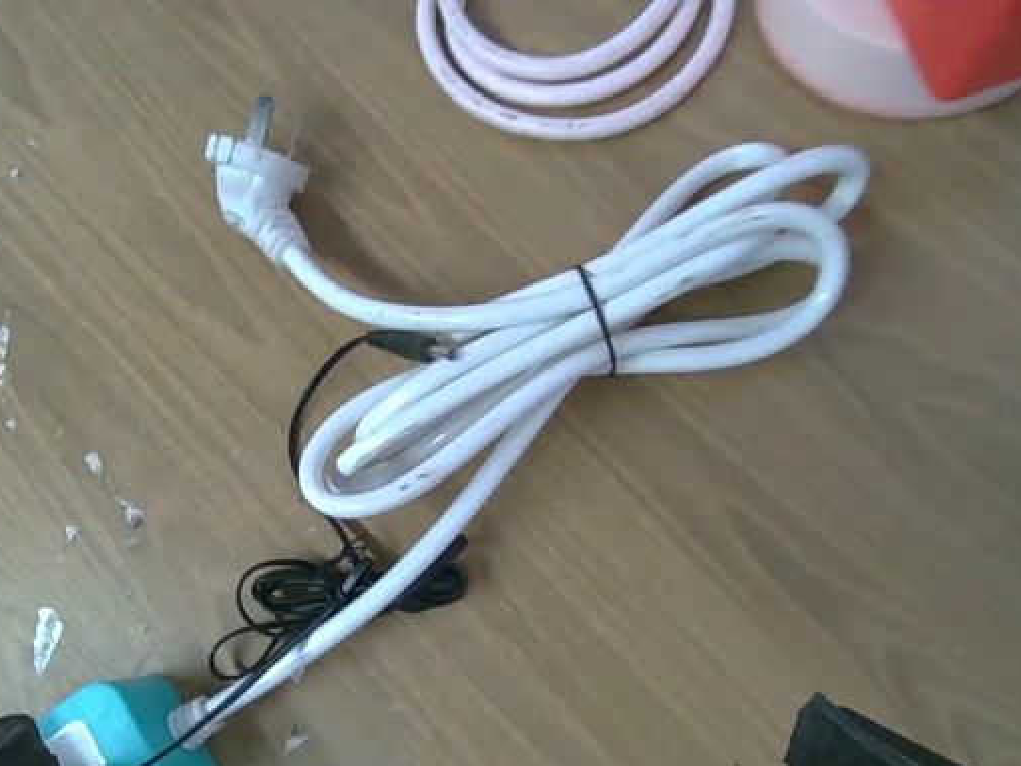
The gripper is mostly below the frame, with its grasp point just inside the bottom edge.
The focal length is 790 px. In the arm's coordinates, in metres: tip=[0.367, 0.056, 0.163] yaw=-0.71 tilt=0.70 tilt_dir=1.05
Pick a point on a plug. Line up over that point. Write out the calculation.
Plug: pixel (256, 179)
Where the gripper would land: (505, 701)
Error right in the image ≈ -0.075 m
Error up in the image ≈ 0.167 m
Image right, in the arm's axes = (cos(yaw), sin(yaw)) = (cos(-0.71), sin(-0.71)) = (0.758, -0.652)
Image up, in the arm's axes = (-sin(yaw), cos(yaw)) = (0.652, 0.758)
Move = error right × image right + error up × image up = -0.075 × (0.758, -0.652) + 0.167 × (0.652, 0.758) = (0.052, 0.175) m
Goal = tip + move = (0.367, 0.056) + (0.052, 0.175) = (0.419, 0.231) m
Distance to move = √(0.052² + 0.175²) = 0.183 m
Lined up before the move (within 0.02 m)? 0.183 ≥ 0.02, so no
